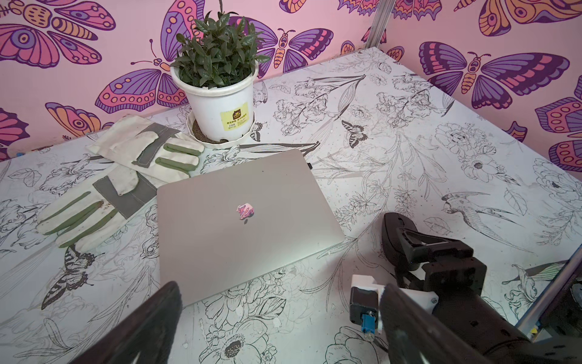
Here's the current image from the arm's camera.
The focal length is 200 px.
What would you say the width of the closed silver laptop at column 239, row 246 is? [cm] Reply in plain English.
Close to 21.2 centimeters.
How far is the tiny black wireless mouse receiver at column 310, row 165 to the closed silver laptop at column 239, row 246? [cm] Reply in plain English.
About 21.1 centimeters, straight-line.
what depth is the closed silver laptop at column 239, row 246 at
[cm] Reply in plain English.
Roughly 34.7 centimeters.
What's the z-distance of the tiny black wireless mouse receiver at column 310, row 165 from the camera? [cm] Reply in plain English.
The tiny black wireless mouse receiver at column 310, row 165 sits about 44.4 centimeters away.
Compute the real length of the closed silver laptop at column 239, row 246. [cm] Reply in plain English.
I'd put the closed silver laptop at column 239, row 246 at 30.2 centimeters.
